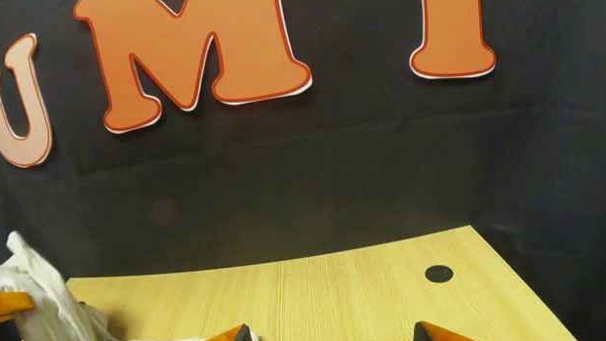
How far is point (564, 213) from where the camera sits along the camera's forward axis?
50.7 centimetres

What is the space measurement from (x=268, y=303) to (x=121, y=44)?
0.597m

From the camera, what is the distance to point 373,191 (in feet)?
1.899

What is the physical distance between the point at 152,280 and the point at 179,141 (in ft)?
1.512

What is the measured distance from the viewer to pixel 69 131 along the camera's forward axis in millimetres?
481

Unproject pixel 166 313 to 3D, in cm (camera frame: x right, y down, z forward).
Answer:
(-31.4, 35.2, 58.6)

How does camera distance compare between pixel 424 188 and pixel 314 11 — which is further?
pixel 424 188

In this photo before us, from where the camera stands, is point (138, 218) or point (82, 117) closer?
point (82, 117)

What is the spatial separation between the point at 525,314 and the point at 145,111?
74.6 cm

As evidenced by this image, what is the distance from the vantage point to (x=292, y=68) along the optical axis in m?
0.454

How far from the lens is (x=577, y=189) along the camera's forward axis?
472 millimetres

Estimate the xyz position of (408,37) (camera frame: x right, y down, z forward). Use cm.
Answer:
(15.9, -23.9, 43.0)

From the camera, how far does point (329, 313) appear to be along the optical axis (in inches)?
19.94

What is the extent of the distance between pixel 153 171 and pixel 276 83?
28.8 cm

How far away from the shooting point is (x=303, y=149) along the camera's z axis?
52.7 cm

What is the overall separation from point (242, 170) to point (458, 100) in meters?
0.403

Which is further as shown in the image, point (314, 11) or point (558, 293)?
point (558, 293)

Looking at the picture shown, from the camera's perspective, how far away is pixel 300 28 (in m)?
0.423

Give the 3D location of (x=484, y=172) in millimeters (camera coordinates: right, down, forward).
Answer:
(368, -2, 562)

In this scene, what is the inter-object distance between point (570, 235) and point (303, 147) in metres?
0.626

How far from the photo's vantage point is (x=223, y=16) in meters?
0.404
